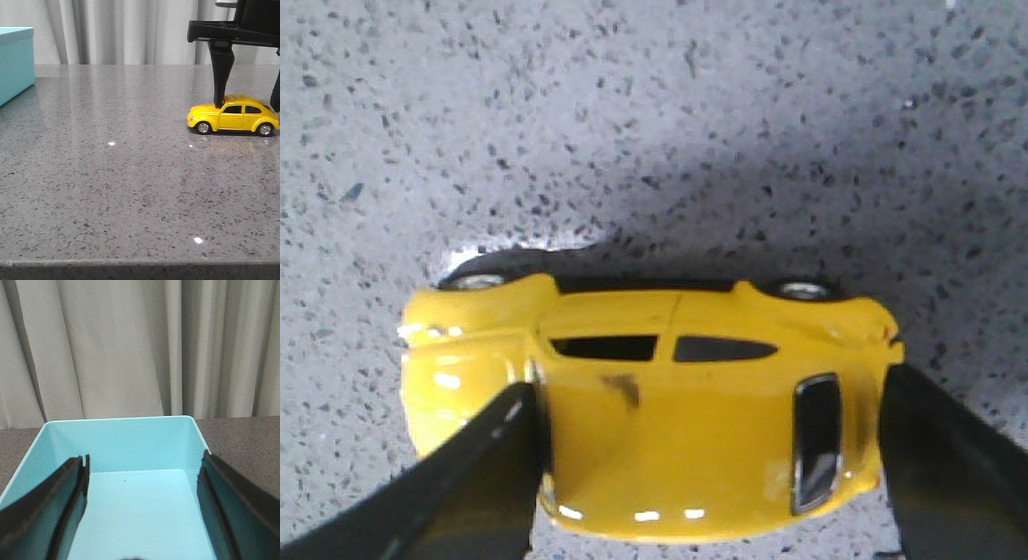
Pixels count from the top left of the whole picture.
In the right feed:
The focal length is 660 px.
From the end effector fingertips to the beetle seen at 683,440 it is 10 millimetres.
